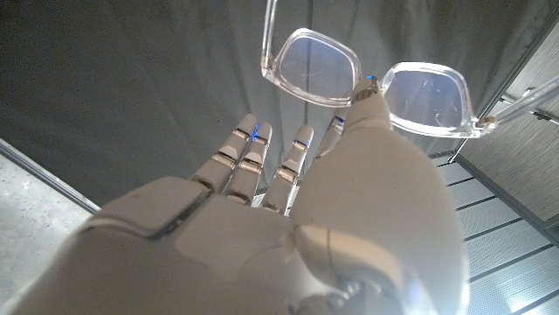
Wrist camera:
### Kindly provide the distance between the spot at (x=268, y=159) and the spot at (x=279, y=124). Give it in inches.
Roughly 6 inches in a straight line.

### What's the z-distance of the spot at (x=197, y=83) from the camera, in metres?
Looks like 0.47 metres.

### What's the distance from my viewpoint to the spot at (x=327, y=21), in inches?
17 inches from the camera.

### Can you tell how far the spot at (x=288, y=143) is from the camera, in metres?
0.67 metres.

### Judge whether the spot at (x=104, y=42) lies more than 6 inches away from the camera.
Yes

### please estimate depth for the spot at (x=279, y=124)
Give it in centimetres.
It's roughly 61 centimetres from the lens.

